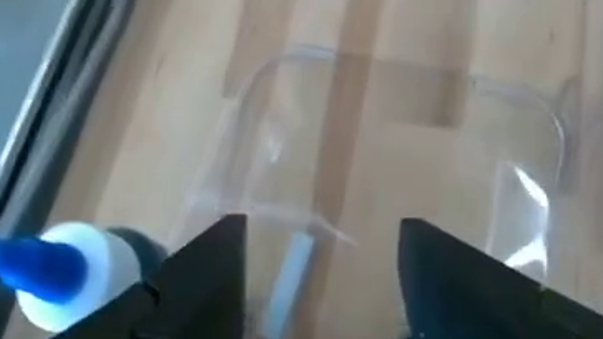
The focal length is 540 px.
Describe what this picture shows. A blurry view past two dark gripper fingers shows a clear plastic item on a wooden surface, with a white bottle with a blue top at the lower left.
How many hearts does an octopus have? An octopus has three hearts.
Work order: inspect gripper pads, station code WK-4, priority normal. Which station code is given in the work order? WK-4
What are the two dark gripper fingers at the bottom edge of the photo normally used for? They are used for grasping and holding objects.
For the log: distance between the blue-tipped bottle at (57,270) and pixel (394,309)? 12.5 cm
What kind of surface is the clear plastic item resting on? A wooden surface
